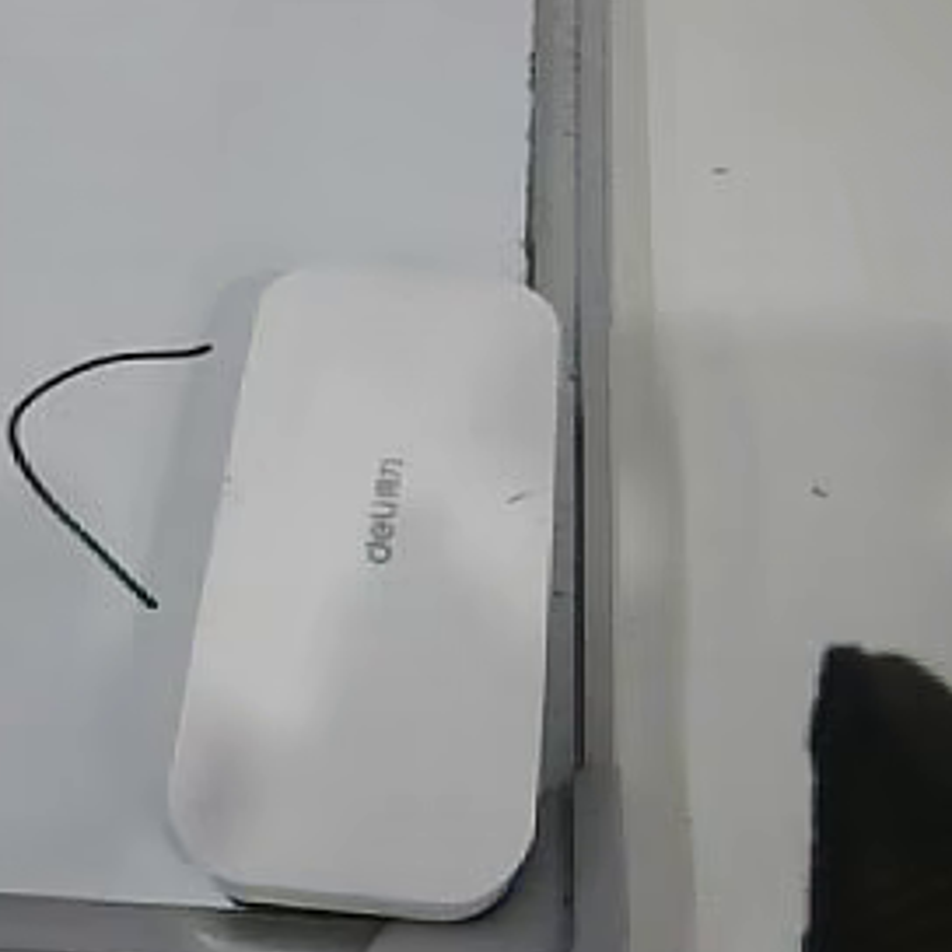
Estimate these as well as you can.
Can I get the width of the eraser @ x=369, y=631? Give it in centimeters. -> Roughly 6.0 cm.
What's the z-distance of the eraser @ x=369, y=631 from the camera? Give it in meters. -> I'd say 0.296 m.
